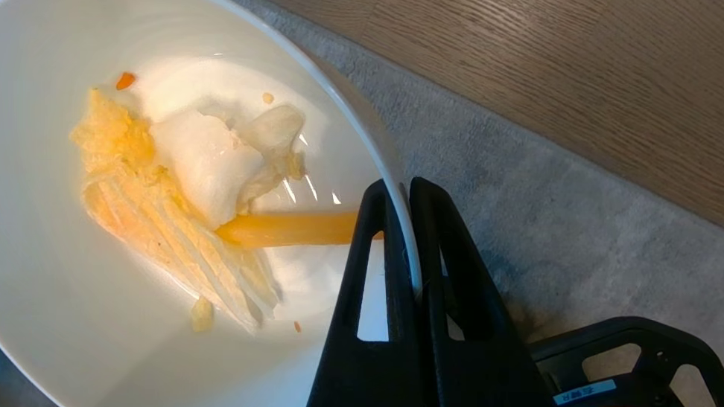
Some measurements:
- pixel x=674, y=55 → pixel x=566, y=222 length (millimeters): 282
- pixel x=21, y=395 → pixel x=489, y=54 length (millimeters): 1204
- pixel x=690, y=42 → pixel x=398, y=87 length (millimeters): 416
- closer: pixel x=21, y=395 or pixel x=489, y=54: pixel x=489, y=54
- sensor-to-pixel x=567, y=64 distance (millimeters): 700
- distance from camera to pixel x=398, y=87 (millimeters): 746
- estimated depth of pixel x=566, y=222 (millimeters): 758
